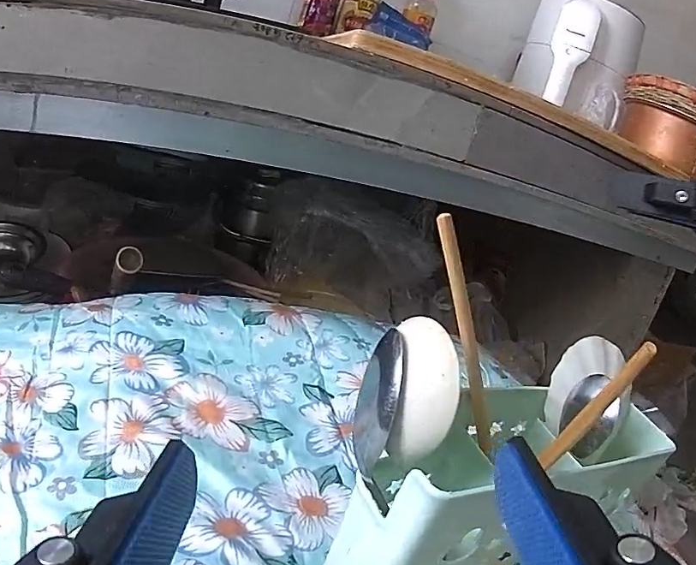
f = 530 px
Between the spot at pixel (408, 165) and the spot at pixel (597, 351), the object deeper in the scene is the spot at pixel (408, 165).
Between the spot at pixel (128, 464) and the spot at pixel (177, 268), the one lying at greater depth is the spot at pixel (177, 268).
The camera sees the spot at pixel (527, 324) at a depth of 34.3 in.
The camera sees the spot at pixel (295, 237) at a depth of 26.5 in.
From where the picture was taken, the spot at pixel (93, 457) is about 11.3 in away.
